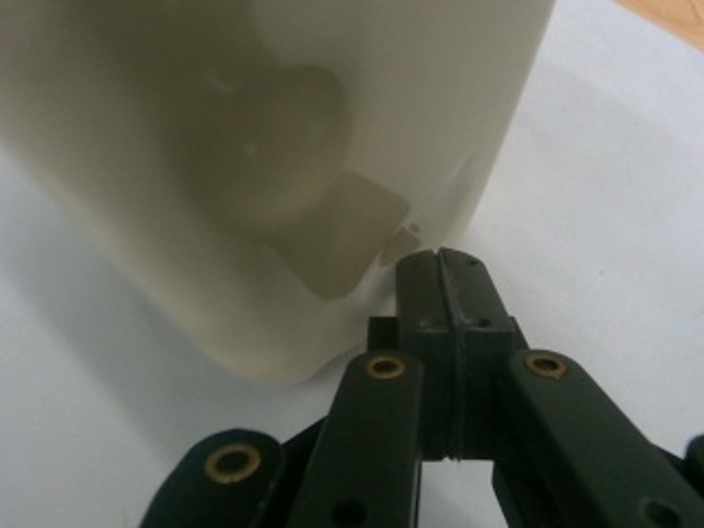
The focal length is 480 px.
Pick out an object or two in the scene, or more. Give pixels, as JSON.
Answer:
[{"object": "cup", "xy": [258, 133]}]

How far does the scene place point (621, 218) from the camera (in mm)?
141

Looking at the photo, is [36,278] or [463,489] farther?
[36,278]

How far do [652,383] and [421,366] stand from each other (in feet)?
0.282

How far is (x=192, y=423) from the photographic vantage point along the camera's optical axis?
117 mm

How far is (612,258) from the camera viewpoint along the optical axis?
0.135 meters

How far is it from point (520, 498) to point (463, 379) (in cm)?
1.8

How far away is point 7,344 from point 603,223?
16.7 cm

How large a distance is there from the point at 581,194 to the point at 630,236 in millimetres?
19

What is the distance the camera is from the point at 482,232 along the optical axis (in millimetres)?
140

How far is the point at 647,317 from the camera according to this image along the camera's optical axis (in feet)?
0.415

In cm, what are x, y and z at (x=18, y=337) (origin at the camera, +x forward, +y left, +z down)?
(12.8, 8.4, 1.9)

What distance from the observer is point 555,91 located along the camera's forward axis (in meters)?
0.166

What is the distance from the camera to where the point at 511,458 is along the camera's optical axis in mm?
69

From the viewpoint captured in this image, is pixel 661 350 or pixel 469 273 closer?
pixel 469 273

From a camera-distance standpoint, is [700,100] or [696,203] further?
[700,100]

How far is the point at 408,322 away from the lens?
3.12 inches

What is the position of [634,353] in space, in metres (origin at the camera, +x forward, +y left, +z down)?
(0.122, -0.076, 0.024)
